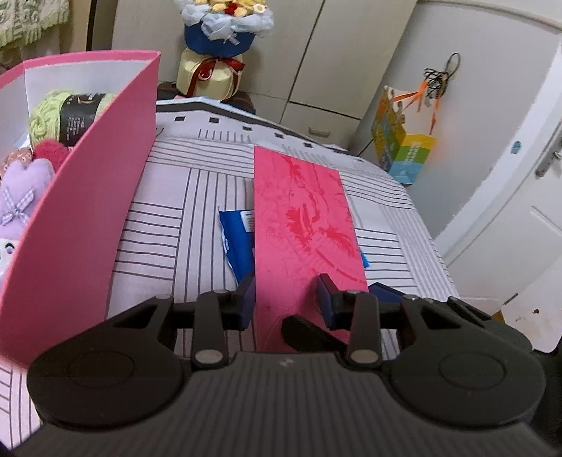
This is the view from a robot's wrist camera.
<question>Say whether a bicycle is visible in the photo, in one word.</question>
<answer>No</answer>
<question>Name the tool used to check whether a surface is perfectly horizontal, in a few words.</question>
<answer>A spirit level</answer>
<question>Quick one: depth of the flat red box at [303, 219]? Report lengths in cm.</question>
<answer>roughly 19.1 centimetres</answer>
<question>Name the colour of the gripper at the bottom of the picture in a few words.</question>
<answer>Black</answer>
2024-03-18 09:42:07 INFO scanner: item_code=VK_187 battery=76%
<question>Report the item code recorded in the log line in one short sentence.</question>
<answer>The item code is VK_187.</answer>
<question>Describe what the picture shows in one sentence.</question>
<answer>A gripper reaches toward a flat pinkish-red object on a striped surface, with a pink open-topped container of soft items to the left and a door to the right.</answer>
